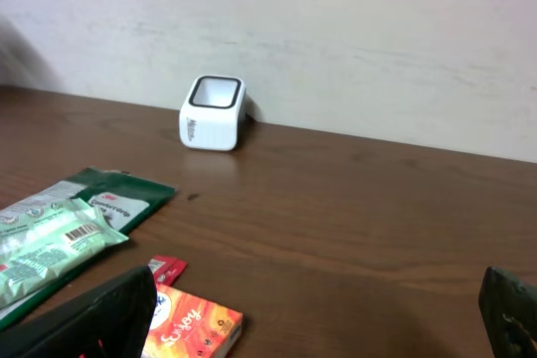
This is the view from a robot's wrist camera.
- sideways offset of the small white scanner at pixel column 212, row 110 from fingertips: left by 15.5 cm
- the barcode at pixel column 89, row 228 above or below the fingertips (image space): above
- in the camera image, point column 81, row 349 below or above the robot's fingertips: below
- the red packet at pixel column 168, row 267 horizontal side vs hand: left
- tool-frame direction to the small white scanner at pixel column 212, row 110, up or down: down
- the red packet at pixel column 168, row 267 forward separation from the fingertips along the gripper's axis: 16.3 cm
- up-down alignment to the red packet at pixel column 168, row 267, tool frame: down by 12.7 cm
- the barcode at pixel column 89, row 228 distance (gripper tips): 28.8 cm
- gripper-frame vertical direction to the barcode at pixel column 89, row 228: down
